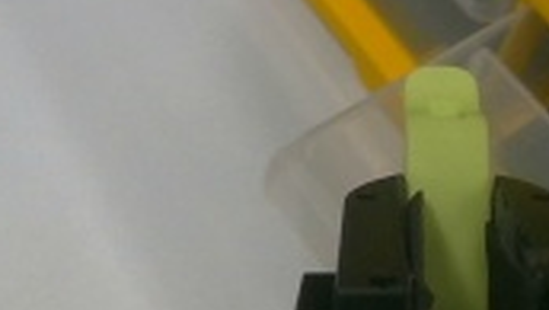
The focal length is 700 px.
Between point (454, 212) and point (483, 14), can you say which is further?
point (483, 14)

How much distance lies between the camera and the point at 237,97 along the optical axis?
318mm

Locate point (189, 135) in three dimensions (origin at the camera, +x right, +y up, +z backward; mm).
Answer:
(-35, 8, -308)

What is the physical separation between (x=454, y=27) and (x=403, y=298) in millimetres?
203

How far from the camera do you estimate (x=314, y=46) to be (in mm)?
333

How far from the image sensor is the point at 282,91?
1.048 feet

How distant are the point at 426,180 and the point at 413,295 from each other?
0.060 feet

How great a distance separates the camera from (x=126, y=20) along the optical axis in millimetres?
339

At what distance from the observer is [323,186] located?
179 millimetres

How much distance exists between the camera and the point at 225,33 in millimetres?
336

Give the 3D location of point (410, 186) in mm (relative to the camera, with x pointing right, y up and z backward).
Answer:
(18, -4, -88)

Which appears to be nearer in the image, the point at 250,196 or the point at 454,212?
the point at 454,212

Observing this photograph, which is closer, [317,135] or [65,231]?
[317,135]

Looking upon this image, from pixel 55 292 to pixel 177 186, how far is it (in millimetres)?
61

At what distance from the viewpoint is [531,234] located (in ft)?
0.249

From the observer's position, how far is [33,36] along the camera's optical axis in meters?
0.333

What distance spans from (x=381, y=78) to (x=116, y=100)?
0.379 ft

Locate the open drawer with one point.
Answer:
[534, 174]
